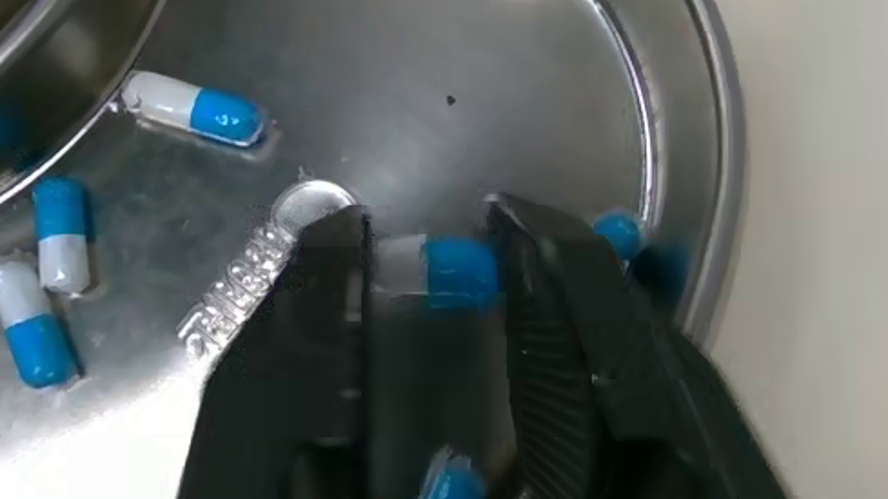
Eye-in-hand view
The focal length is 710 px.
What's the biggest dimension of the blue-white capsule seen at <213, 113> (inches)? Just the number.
1.0
